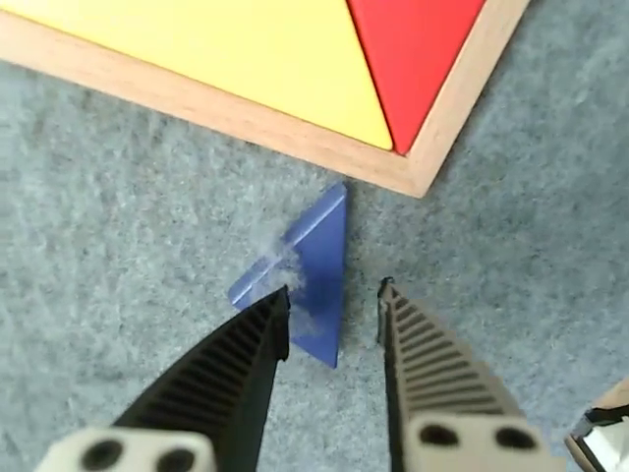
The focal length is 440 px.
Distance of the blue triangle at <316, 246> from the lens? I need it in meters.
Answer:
0.127
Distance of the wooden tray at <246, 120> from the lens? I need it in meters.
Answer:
0.105
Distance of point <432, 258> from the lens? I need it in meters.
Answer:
0.145
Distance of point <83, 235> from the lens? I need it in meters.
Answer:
0.122
